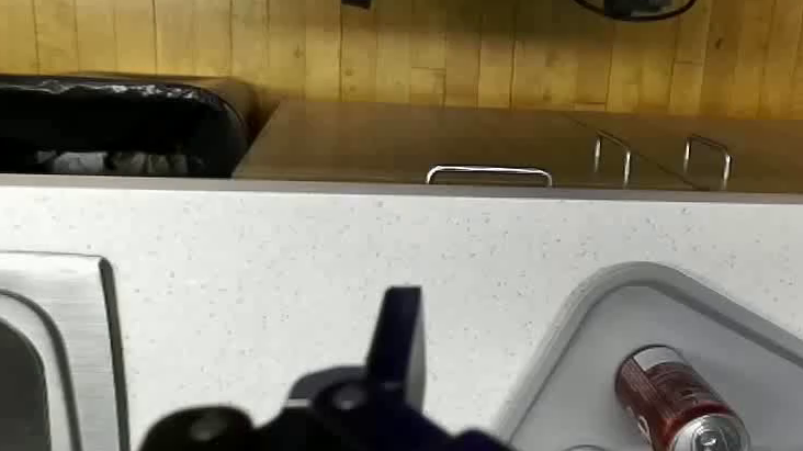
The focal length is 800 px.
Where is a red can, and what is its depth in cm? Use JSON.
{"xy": [683, 416], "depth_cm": 48.9}
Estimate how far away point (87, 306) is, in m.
0.51
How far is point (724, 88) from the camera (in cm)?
145.1
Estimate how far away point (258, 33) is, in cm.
129.9
